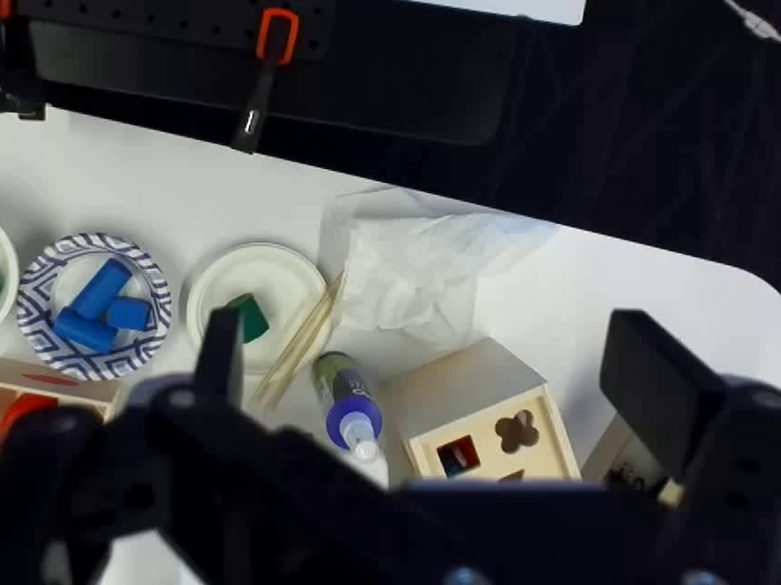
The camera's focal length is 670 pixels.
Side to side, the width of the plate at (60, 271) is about 6 inches.
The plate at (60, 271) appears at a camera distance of 26 inches.
